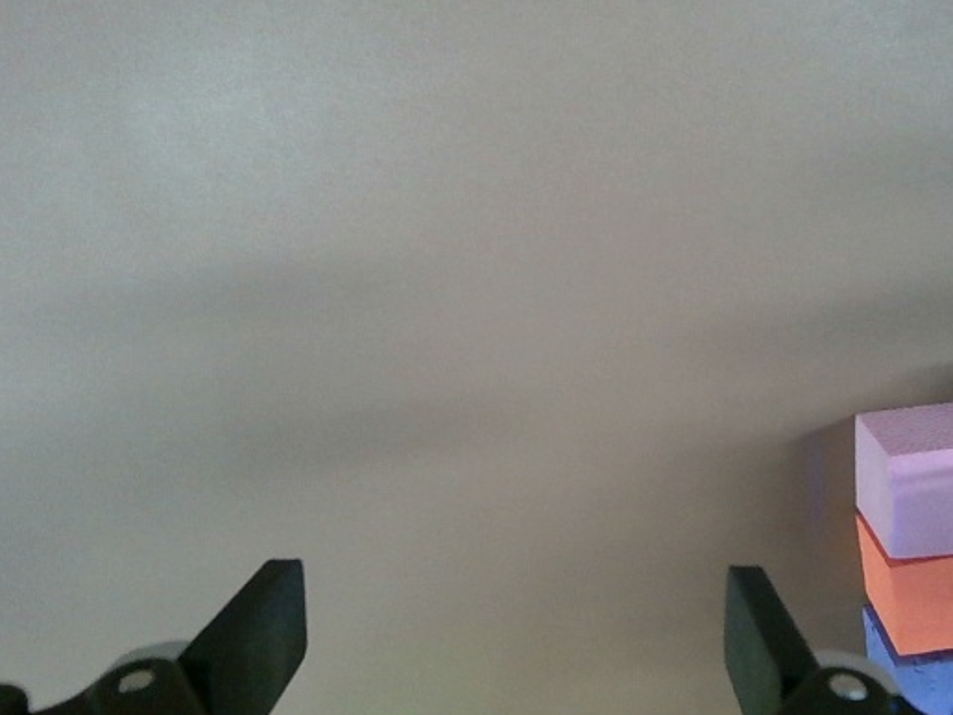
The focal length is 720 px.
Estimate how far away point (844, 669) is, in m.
0.109
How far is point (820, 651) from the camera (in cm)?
47.8
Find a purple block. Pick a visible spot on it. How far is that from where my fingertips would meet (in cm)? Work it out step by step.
Where the fingertips would meet: pixel (516, 602), depth ≈ 16.4 cm
Purple block: pixel (931, 462), depth ≈ 37.2 cm
Forward = object depth − fingertip depth = 37.2 − 16.4 = 20.8 cm
Right of the fingertips ≈ 20.4 cm
Down from the fingertips ≈ 0.6 cm
Total distance = √(forward² + right² + down²) = √(20.8² + 20.4² + 0.6²) = 29.1 cm
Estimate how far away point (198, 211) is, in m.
0.424
